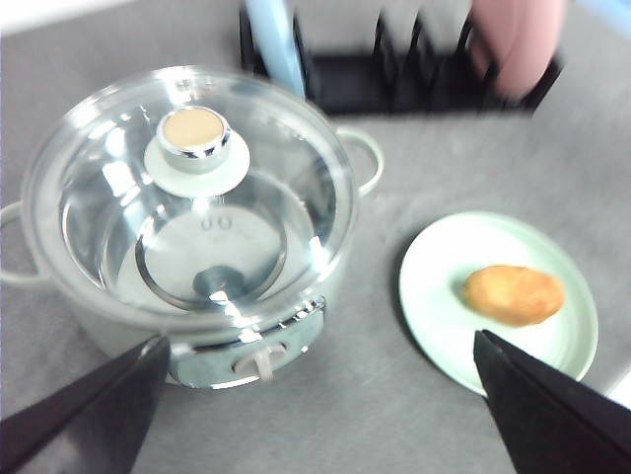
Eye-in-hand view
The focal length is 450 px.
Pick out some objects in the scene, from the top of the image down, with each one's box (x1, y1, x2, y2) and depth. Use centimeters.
light blue plate: [246, 0, 305, 98], 44.4 cm
black dish rack: [240, 8, 562, 115], 61.9 cm
pot with glass lid: [0, 66, 383, 388], 38.8 cm
light green plate: [399, 212, 597, 395], 49.4 cm
brown bread roll: [463, 265, 564, 326], 42.9 cm

